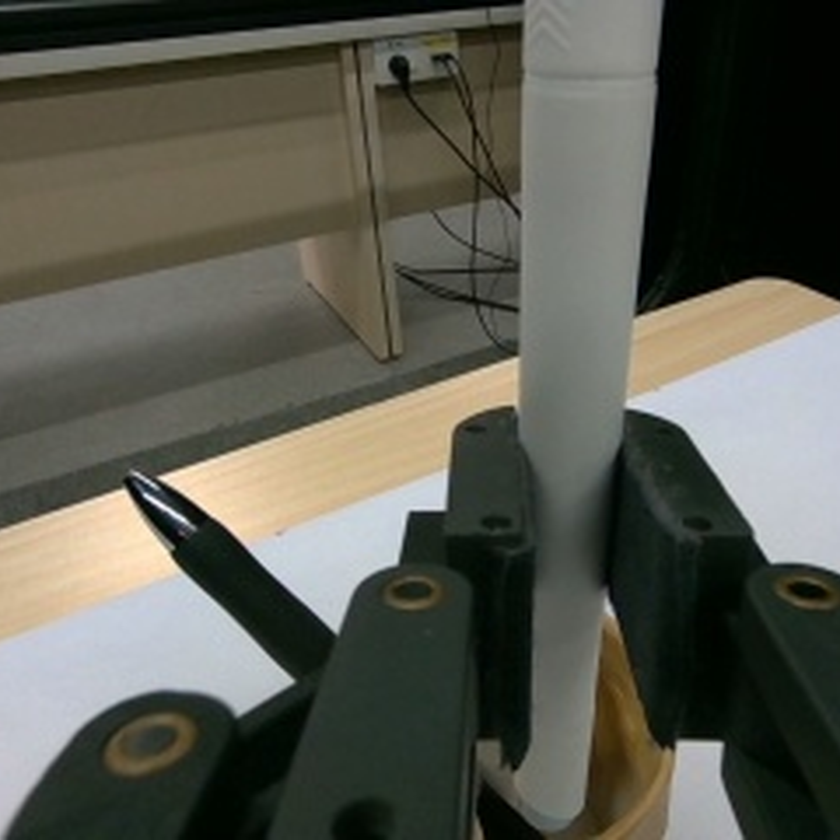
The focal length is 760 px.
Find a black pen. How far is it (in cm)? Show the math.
Position in the image: (218, 565)
Opposite edges: (206, 589), (245, 550)
Size in pixels = √((245 − 206)² + (589 − 550)²) = 55 px
Actual size ≈ 1.0 cm
Depth = focal length × actual size / size in pixels = 760 × 1.0 / 55 = 13.8 cm
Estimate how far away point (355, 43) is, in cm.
143.1
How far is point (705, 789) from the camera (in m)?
0.22
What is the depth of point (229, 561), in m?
0.14
